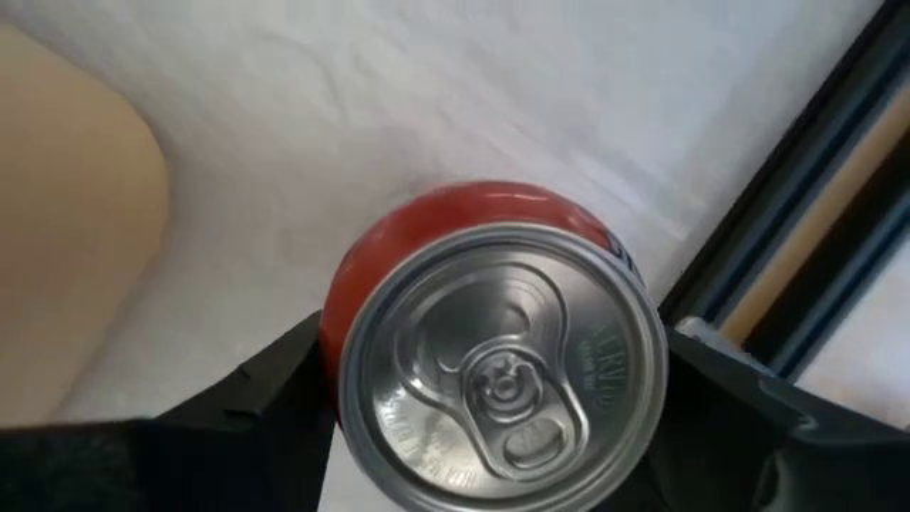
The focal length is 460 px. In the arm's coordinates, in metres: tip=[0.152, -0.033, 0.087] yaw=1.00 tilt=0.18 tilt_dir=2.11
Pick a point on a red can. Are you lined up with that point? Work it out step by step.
Red can: pixel (496, 377)
Going straight down, the gripper lands at: (499, 337)
Gap right in the picture ≈ -0.006 m
Gap up in the picture ≈ 0.003 m
Picture right, in the arm's axes = (cos(yaw), sin(yaw)) = (cos(1.00), sin(1.00)) = (0.540, 0.841)
Picture up, in the arm's axes = (-sin(yaw), cos(yaw)) = (-0.841, 0.540)
Move = gap right × picture right + gap up × picture up = -0.006 × (0.540, 0.841) + 0.003 × (-0.841, 0.540) = (-0.006, -0.003) m
New position = tip + move = (0.152, -0.033) + (-0.006, -0.003) = (0.146, -0.036) m
Distance to move = √((-0.006)² + (-0.003)²) = 0.007 m
Lined up (within 0.02 m)? 0.007 < 0.02, so yes
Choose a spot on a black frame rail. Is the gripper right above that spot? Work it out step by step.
Black frame rail: pixel (796, 214)
Going straight down, the gripper lands at: (499, 337)
Gap right in the picture ≈ 0.164 m
Gap up in the picture ≈ 0.017 m
Picture right, in the arm's axes = (cos(yaw), sin(yaw)) = (cos(1.00), sin(1.00)) = (0.540, 0.841)
Picture up, in the arm's axes = (-sin(yaw), cos(yaw)) = (-0.841, 0.540)
Move = gap right × picture right + gap up × picture up = 0.164 × (0.540, 0.841) + 0.017 × (-0.841, 0.540) = (0.074, 0.147) m
New position = tip + move = (0.152, -0.033) + (0.074, 0.147) = (0.226, 0.114) m
Distance to move = √(0.074² + 0.147²) = 0.165 m
Lined up (within 0.02 m)? 0.165 ≥ 0.02, so no
